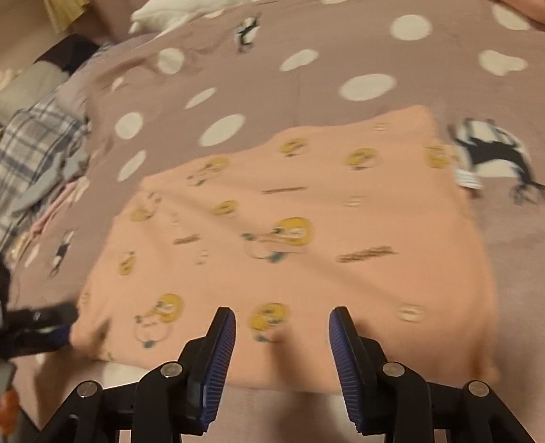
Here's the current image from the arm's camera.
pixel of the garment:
(295,238)
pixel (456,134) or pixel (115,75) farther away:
pixel (115,75)
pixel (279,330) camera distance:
16.8 cm
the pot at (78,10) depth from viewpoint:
not in the image
